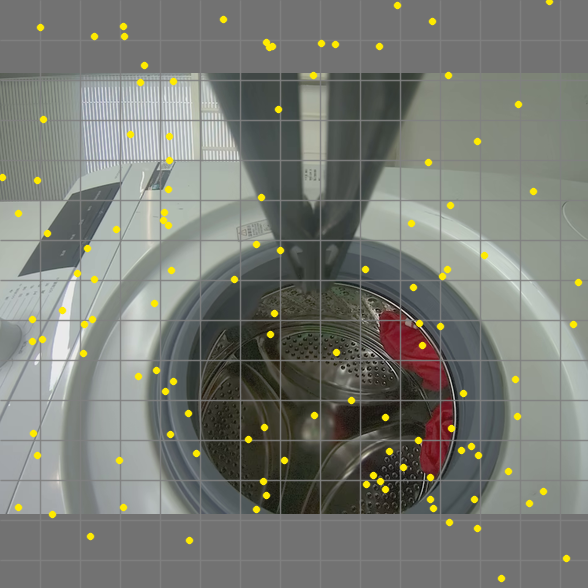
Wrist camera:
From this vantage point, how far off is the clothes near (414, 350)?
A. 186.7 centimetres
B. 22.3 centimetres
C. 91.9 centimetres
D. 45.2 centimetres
D
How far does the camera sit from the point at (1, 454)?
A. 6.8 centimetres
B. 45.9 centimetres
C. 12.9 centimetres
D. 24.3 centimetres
D
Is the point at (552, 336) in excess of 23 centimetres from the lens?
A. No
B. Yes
B
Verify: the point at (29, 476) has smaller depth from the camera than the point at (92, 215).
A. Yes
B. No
A
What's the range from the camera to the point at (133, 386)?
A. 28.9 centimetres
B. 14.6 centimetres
A
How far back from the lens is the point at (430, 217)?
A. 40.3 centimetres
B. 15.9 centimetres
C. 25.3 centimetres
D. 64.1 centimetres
A
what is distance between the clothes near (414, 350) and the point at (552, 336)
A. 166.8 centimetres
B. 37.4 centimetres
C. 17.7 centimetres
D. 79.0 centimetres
C
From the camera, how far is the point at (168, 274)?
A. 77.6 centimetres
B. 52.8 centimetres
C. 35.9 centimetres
C
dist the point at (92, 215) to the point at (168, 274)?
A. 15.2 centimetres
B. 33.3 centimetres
A
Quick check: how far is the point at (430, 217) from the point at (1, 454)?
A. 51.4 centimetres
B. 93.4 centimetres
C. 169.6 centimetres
A
